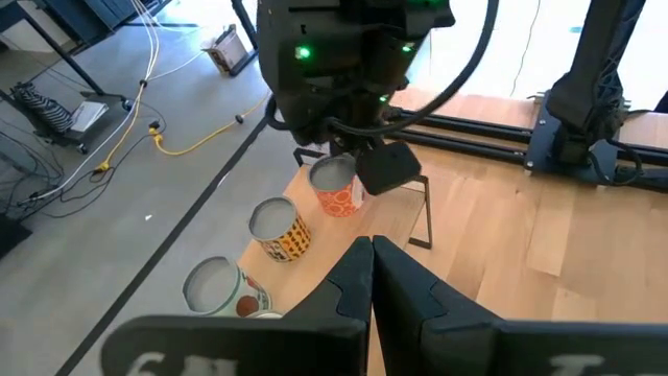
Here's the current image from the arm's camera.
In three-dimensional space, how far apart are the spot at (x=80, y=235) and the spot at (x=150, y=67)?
About 188cm apart.

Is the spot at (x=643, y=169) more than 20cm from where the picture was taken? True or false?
true

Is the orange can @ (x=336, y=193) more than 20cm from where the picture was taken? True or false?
true

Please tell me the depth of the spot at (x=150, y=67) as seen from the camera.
Its depth is about 323cm.

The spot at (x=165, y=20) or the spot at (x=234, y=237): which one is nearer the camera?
The spot at (x=234, y=237) is the nearer one.

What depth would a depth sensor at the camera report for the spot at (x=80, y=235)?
207cm, roughly.

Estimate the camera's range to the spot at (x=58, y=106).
I'd say 258cm.

